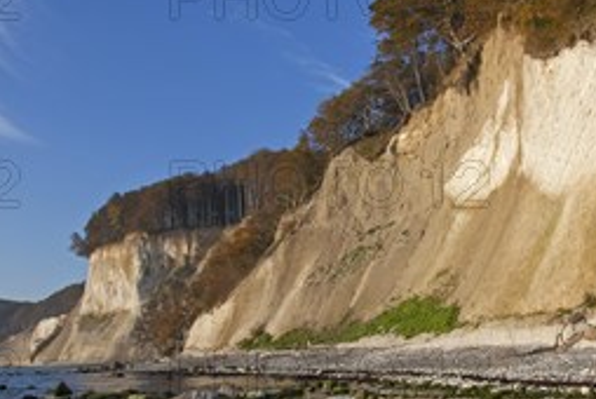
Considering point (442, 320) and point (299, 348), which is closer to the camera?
point (442, 320)

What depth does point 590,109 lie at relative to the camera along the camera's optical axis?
90.5 feet

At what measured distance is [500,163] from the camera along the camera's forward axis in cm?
3493

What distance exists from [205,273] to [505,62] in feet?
155

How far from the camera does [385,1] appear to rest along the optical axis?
4161cm

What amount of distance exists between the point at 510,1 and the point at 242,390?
71.1 feet

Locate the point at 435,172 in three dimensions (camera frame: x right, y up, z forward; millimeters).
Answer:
(8323, 1595, 43220)

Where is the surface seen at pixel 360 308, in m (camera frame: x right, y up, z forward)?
(3.83, -6.59, 43.39)

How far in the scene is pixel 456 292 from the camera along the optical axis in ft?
111

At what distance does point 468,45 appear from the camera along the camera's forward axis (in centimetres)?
4237

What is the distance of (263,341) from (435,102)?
2161 centimetres

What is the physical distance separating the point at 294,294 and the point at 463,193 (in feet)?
64.2

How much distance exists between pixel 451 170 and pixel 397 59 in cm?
1368

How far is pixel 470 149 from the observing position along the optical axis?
38.1 meters

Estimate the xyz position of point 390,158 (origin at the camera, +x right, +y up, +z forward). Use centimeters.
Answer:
(644, 275, 4948)

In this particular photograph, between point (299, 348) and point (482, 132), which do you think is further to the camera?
point (299, 348)

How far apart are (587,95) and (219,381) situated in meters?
20.9

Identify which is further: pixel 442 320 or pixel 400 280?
pixel 400 280

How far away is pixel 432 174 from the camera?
43.5 m

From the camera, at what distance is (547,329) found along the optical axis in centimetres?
2446

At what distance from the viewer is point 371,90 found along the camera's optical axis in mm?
57474
